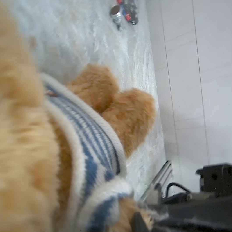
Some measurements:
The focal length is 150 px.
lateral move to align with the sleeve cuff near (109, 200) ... 0.004 meters left
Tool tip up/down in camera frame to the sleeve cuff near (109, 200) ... up
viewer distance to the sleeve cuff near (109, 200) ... 0.083 meters
